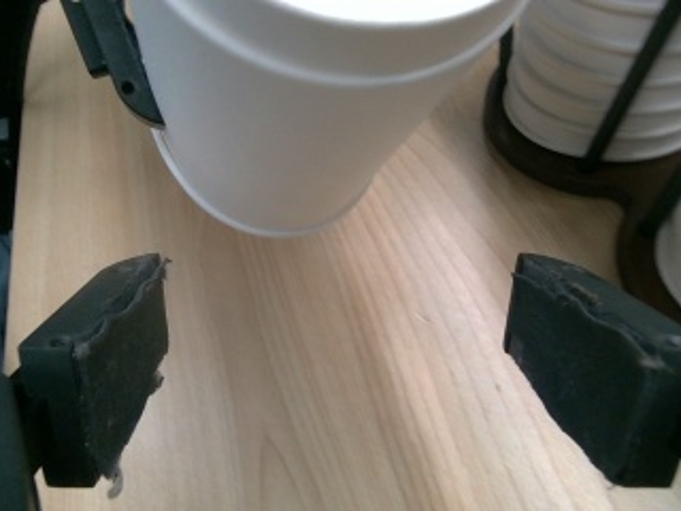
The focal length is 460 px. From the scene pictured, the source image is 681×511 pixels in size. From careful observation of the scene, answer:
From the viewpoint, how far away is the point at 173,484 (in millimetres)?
184

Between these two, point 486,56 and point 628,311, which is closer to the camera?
point 628,311

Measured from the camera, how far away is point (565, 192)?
225 millimetres

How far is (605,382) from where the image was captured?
74 mm

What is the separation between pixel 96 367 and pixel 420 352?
15.2 centimetres

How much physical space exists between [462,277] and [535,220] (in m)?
0.044

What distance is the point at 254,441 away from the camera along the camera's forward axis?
0.619ft

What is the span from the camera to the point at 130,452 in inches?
7.61

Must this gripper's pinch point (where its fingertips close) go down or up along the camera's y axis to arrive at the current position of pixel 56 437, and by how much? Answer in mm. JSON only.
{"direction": "down", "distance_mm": 20}

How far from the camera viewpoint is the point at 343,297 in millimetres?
216

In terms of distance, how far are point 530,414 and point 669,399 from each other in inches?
4.85

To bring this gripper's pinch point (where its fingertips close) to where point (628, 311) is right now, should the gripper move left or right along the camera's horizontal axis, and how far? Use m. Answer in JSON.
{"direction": "right", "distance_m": 0.046}

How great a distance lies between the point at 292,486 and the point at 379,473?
34 millimetres

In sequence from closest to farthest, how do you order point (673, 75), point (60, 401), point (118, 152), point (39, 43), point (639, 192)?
point (60, 401) → point (673, 75) → point (639, 192) → point (118, 152) → point (39, 43)

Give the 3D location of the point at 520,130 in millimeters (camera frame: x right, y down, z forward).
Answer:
(85, -59, 227)

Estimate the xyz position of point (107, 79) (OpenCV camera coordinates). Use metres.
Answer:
(-0.174, -0.132, 0.330)

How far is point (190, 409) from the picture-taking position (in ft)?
0.653

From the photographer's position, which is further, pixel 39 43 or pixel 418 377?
pixel 39 43

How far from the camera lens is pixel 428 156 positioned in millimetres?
248

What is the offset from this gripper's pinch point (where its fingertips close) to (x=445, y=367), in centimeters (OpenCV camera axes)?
(4.4, 3.9, 8.1)

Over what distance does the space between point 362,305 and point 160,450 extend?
0.108m

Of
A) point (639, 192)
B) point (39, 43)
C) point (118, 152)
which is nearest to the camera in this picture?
point (639, 192)

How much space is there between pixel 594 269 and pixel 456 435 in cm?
9.2

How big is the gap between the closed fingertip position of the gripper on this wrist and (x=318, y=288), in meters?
0.108

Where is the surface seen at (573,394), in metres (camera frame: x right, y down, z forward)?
(0.039, 0.023, 0.081)

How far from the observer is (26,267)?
0.255 metres

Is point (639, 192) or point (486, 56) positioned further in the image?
point (486, 56)
